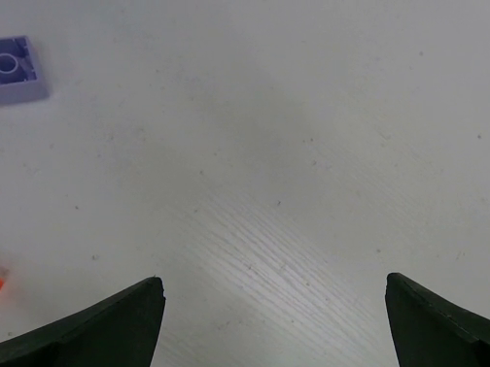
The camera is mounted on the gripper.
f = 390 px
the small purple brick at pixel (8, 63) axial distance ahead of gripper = 6.0 in
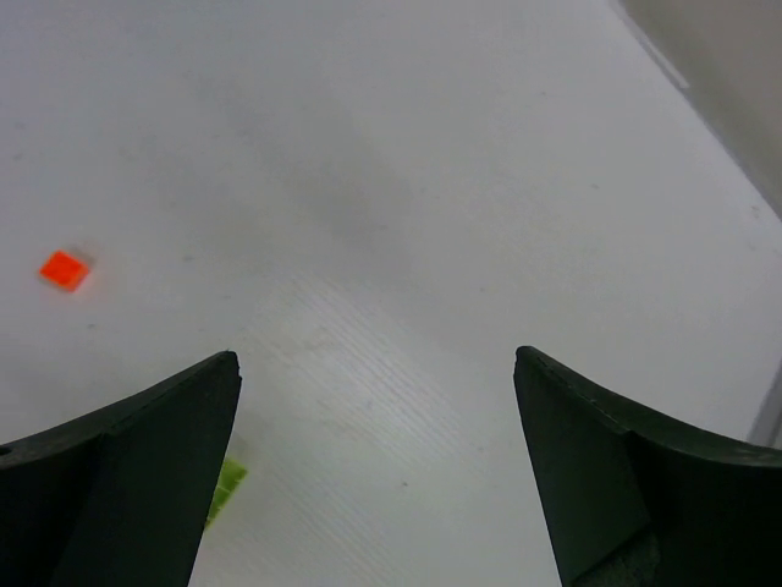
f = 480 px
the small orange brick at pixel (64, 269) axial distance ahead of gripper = 3.8 in
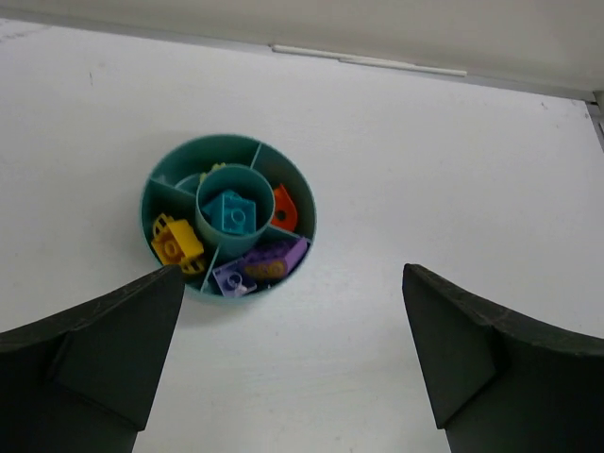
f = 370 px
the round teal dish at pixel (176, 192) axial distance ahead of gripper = 5.4 in
